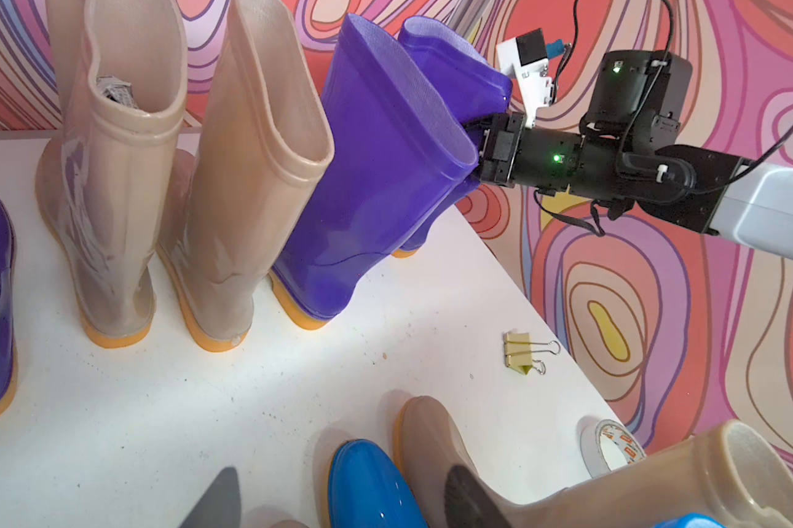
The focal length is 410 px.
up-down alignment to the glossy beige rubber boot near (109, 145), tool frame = 2 inches up
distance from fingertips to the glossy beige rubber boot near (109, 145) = 7 inches
